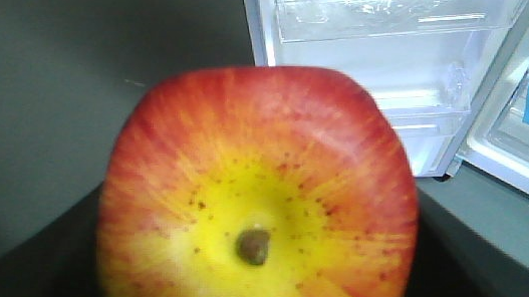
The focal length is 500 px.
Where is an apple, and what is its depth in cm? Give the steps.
Position in the image: (258, 212)
Opposite edges: (99, 209), (418, 209)
Size in the image = 418 − 99 = 319 px
Actual size ≈ 6.7 cm
Depth = focal length × actual size ÷ size in the image = 500 × 6.7 ÷ 319 = 10.5 cm
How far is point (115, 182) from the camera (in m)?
0.11
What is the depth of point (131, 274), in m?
0.10
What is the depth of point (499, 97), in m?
0.97
